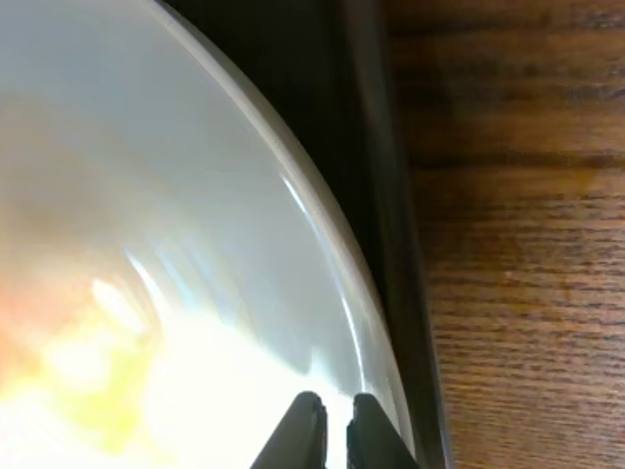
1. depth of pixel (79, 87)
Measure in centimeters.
Close to 10.4cm.
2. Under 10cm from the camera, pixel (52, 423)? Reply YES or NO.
NO.
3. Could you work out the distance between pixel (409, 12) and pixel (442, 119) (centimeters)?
Roughly 1.7cm.
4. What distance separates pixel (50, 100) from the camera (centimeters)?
Maybe 10.8cm.
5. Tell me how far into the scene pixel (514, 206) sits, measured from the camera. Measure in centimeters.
Approximately 8.5cm.
